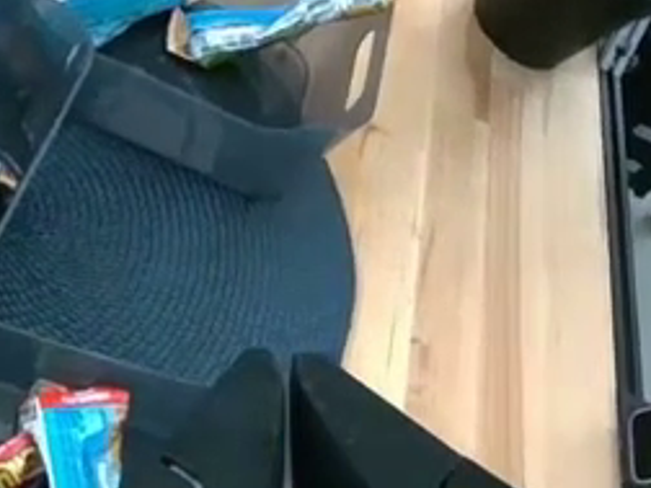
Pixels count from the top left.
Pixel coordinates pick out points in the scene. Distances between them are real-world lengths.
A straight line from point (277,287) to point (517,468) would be 16 centimeters long.
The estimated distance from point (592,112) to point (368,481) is 61 centimeters.
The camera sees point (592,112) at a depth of 64 centimeters.
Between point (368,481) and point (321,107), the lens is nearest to point (368,481).
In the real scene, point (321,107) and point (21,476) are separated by 27 centimeters, point to point.
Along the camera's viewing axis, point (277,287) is 43 centimeters out.
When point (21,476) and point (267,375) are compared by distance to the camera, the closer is point (267,375).
